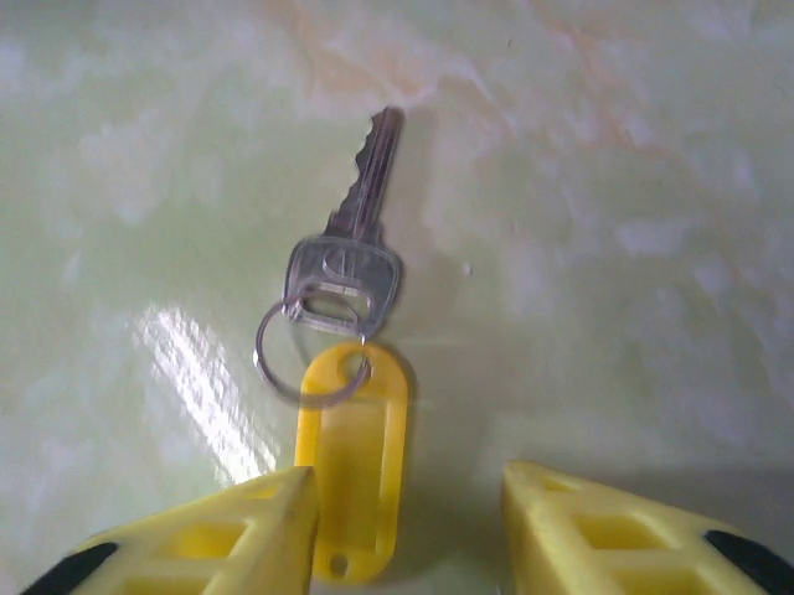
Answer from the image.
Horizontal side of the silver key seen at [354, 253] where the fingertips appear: right
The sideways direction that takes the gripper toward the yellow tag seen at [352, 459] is left.
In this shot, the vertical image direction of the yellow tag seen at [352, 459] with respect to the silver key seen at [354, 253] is down.
